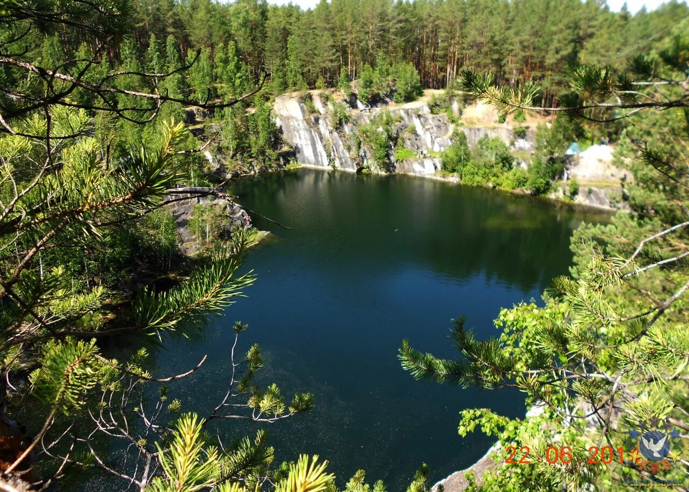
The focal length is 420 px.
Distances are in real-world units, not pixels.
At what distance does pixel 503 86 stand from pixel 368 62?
48957 millimetres

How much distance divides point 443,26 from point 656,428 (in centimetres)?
4637

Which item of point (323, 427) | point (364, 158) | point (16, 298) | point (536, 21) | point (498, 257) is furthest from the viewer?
point (364, 158)

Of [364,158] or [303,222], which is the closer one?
[303,222]

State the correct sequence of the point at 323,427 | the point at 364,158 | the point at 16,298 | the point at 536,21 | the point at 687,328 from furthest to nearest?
the point at 364,158, the point at 536,21, the point at 323,427, the point at 687,328, the point at 16,298

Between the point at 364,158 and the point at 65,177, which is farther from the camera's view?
the point at 364,158

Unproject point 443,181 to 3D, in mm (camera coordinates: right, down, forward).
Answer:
(8642, -5675, 37156)

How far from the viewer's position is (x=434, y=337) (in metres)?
15.2

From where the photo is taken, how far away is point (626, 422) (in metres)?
2.47

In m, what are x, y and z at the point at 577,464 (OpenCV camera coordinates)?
(1.19, 1.12, 2.17)

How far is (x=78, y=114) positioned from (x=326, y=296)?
1629cm

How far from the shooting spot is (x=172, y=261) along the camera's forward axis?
20.4m

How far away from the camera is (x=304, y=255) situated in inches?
851

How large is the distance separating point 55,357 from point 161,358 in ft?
46.9

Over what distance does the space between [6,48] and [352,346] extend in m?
13.7

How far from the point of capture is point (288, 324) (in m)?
16.0

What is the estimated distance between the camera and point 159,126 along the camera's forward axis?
1.09m

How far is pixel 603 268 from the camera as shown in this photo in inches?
82.2

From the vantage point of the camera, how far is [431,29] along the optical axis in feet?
148

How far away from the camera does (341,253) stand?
2195cm

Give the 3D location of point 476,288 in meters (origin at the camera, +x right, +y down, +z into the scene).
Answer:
(5.90, 1.89, 19.03)

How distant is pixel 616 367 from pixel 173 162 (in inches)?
105

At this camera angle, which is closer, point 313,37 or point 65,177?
point 65,177
